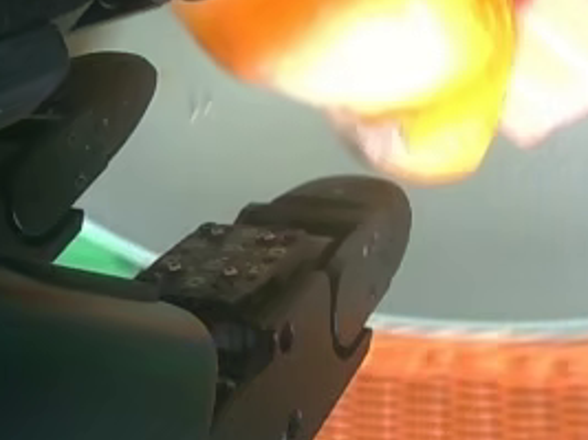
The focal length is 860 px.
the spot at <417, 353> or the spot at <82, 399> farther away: the spot at <417, 353>
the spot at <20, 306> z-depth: 62 millimetres
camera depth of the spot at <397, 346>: 418 millimetres
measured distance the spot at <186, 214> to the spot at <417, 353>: 231 millimetres
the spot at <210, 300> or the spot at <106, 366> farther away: the spot at <210, 300>
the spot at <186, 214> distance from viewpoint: 210 millimetres
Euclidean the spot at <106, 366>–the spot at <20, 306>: 8 millimetres
